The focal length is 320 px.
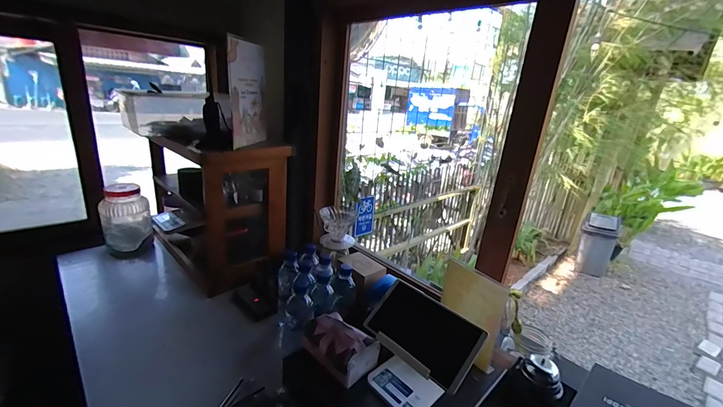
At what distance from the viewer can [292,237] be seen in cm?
118.6

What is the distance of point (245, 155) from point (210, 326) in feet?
1.700

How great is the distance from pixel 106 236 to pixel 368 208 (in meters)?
1.517

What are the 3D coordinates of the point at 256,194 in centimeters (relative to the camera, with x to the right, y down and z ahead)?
(-35.7, -3.2, 109.0)

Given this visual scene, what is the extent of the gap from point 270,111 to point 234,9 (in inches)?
16.28

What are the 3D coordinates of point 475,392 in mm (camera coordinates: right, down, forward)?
(232, 386, 665)

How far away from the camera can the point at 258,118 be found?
1011 millimetres

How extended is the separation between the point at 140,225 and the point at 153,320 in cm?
39.0

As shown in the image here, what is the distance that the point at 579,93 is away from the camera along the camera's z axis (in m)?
2.331

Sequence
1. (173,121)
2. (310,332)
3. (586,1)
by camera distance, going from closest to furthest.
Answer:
1. (310,332)
2. (173,121)
3. (586,1)

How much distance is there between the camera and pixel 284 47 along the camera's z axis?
1026 mm

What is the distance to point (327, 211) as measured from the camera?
0.964 meters

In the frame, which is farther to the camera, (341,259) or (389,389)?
(341,259)

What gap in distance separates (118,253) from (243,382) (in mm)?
766

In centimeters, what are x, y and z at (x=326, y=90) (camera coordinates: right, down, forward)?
(-11.7, -37.3, 106.6)

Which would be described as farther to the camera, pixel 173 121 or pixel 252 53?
pixel 173 121

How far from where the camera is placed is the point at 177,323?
3.225 ft

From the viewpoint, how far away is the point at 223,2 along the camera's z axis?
105.7cm

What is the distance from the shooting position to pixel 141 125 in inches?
40.57

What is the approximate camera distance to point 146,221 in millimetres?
1194

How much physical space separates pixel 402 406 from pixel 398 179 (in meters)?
2.136

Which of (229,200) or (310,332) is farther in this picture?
(229,200)

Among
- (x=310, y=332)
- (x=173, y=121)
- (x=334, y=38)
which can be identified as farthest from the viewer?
(x=173, y=121)
